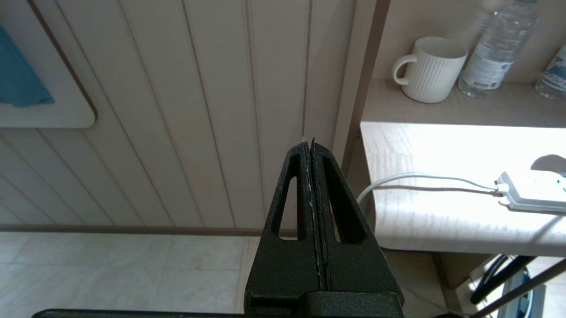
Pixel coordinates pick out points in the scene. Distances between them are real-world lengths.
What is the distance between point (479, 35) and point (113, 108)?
790 mm

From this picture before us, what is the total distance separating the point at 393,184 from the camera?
400mm

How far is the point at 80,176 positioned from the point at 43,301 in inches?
18.48

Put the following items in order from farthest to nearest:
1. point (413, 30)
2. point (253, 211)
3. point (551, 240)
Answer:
point (253, 211), point (413, 30), point (551, 240)

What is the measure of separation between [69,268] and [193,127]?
2.520 feet

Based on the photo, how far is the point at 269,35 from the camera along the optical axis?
1.838ft

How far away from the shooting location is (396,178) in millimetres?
402

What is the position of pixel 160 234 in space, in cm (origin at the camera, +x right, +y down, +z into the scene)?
(-46.0, 28.4, 109.2)

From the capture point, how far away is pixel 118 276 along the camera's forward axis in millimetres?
990

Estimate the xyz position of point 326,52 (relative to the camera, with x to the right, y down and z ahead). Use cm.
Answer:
(8.9, -21.5, 58.0)

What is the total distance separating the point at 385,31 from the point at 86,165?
855mm

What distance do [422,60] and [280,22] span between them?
0.262m

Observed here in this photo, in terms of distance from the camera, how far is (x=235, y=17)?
0.535 meters

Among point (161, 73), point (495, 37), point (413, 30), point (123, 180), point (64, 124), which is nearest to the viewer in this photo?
point (495, 37)

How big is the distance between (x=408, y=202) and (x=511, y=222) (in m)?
0.134

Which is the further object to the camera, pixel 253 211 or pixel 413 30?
pixel 253 211

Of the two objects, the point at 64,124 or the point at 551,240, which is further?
the point at 64,124

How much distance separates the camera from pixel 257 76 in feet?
2.044

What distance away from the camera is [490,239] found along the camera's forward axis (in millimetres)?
376

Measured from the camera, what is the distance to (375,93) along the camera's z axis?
553 mm

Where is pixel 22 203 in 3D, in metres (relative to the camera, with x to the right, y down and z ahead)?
(-0.879, 0.152, 0.978)

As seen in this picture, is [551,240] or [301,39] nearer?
[551,240]

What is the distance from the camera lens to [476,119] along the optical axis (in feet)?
1.670
